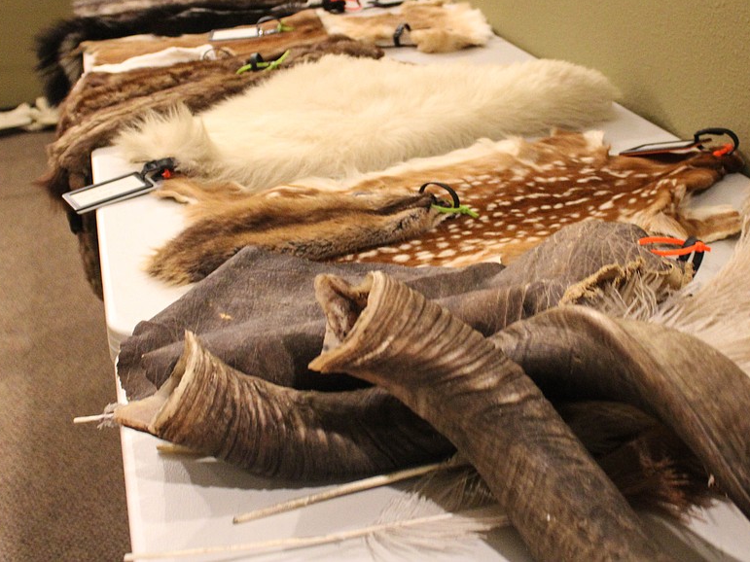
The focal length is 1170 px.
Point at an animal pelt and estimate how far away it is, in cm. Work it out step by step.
Position in the image: (480, 181)
Edge pixels: (152, 259), (734, 163)
Size in pixels = √((734 - 152)² + (259 - 163)²) = 590 px
Actual size ≈ 68.2 cm
Depth = focal length × actual size / size in pixels = 1170 × 68.2 / 590 = 135.2 cm
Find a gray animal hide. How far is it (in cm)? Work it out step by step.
Position in the image: (291, 311)
Edge pixels: (123, 347), (668, 261)
Size in pixels = √((668 - 123)² + (347 - 261)²) = 552 px
Actual size ≈ 50.9 cm
Depth = focal length × actual size / size in pixels = 1170 × 50.9 / 552 = 107.9 cm
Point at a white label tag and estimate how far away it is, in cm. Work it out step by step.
Position in the image: (109, 192)
Edge pixels: (66, 203), (155, 183)
Size in pixels = √((155 - 66)² + (203 - 183)²) = 91 px
Actual size ≈ 11.2 cm
Depth = focal length × actual size / size in pixels = 1170 × 11.2 / 91 = 144.0 cm
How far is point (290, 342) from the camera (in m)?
0.978
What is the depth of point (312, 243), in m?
1.257
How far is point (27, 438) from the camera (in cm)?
205.1
